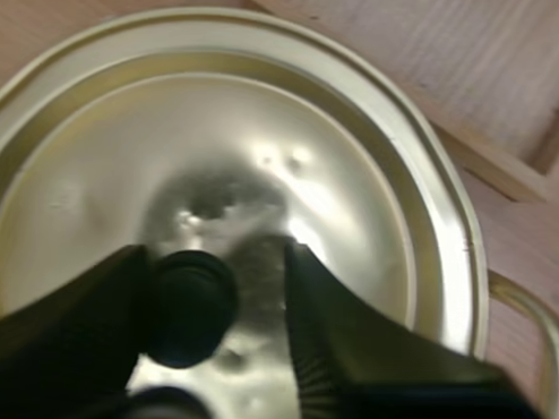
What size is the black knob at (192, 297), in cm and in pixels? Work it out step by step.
Real span ≈ 3.1 cm
Endpoints: (155, 360), (216, 257)
Span in pixels = √((216 - 155)² + (360 - 257)²) = 120 px
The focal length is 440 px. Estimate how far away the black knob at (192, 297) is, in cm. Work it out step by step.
Depth = focal length × real span / span in pixels = 440 × 3.1 / 120 = 11.4 cm
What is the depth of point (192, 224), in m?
0.141
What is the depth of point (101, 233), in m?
0.142
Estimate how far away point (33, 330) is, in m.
0.075
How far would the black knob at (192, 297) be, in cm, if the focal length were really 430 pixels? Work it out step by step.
Depth = focal length × real span / span in pixels = 430 × 3.1 / 120 = 11.1 cm
